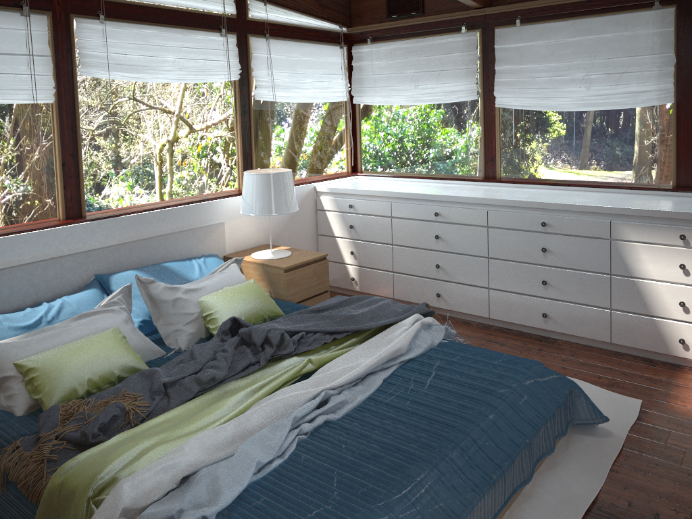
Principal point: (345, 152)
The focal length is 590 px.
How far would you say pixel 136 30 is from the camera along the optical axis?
3.71 metres

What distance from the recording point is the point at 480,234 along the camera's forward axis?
4.00 metres

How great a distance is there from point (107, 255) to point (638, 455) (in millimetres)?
2872

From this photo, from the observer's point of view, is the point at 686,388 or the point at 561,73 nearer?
the point at 686,388

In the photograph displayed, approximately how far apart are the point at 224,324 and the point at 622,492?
179 centimetres

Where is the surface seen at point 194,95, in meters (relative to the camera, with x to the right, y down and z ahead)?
(-1.06, -0.40, 4.11)

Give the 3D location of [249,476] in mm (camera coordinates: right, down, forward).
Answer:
(-303, 1012, 1840)

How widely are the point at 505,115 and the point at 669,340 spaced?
1.93 meters

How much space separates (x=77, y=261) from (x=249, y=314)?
3.33ft

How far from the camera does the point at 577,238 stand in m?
3.60

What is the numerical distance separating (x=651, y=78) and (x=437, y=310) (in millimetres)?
2149

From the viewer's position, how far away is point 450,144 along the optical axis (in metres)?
4.90

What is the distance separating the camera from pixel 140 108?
3.79 meters

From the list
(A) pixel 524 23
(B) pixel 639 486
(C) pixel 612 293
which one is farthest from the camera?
(A) pixel 524 23

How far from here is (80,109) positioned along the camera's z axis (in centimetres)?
348

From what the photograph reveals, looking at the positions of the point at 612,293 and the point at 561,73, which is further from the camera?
the point at 561,73

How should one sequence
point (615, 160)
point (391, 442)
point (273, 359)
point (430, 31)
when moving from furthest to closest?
point (430, 31), point (615, 160), point (273, 359), point (391, 442)

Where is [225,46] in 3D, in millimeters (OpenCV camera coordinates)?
(-877, -768, 4289)

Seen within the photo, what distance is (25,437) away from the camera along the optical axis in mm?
2182

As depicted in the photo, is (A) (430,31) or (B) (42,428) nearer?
(B) (42,428)

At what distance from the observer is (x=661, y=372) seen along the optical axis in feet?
10.6

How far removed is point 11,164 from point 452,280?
9.40ft

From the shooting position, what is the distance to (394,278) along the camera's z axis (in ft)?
14.7
